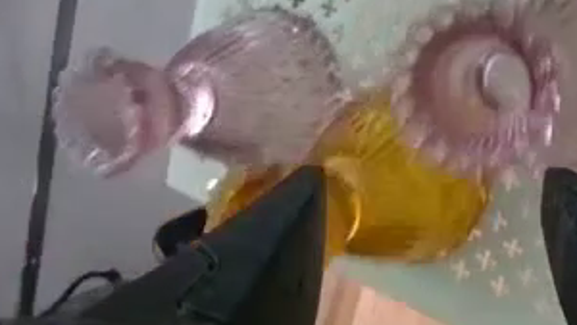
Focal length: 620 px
Operator: For the point at (29, 291) and the point at (235, 89), which is farther from the camera? Reply in plain English.
Robot: That's the point at (29, 291).
Operator: How far away from the viewer does the point at (506, 237) sit, in mm? Reply in plain English.
Robot: Its depth is about 213 mm.
Operator: Find the distance between the point at (506, 237) and the point at (29, 291). In mm, please. Reply in plain English.
Robot: Roughly 2356 mm in a straight line.
Operator: What is the depth value of the point at (62, 277), in mm? Reply in plain English.
Robot: The point at (62, 277) sits about 2210 mm away.
Operator: Distance from camera to the point at (124, 125): does it exceed 80 mm?
Robot: Yes
Operator: Would you say the point at (522, 206) is behind the point at (37, 299), depth-wise, from the camera's view?
Robot: No
